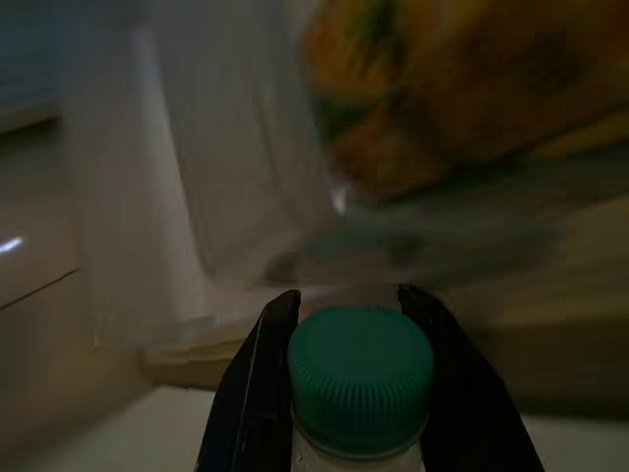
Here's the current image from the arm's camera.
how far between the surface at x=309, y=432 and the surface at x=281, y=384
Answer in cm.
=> 1.0 centimeters
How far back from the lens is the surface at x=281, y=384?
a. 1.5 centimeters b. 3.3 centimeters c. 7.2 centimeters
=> c. 7.2 centimeters
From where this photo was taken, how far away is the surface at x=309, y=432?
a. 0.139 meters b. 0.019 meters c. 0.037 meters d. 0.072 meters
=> d. 0.072 meters
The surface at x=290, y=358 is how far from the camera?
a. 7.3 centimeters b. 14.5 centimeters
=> a. 7.3 centimeters
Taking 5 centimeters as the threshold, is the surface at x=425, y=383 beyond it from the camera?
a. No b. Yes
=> b. Yes
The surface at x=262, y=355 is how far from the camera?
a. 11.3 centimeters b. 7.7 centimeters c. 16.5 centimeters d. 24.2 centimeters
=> b. 7.7 centimeters
